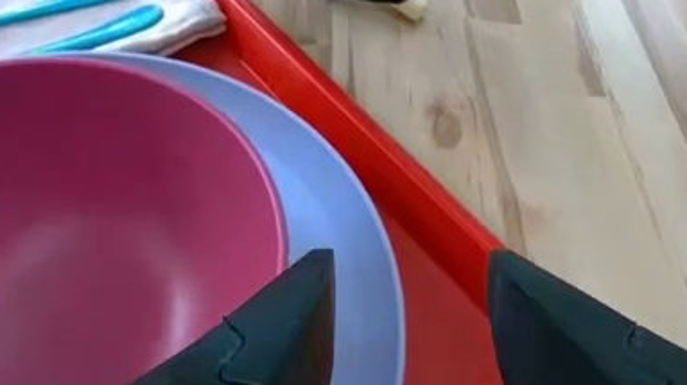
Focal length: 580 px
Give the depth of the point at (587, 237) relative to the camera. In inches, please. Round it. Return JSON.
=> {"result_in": 12}
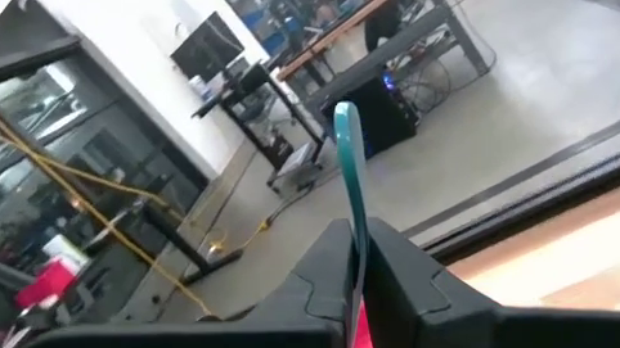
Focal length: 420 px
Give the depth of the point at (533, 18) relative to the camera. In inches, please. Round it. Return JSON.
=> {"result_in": 116}
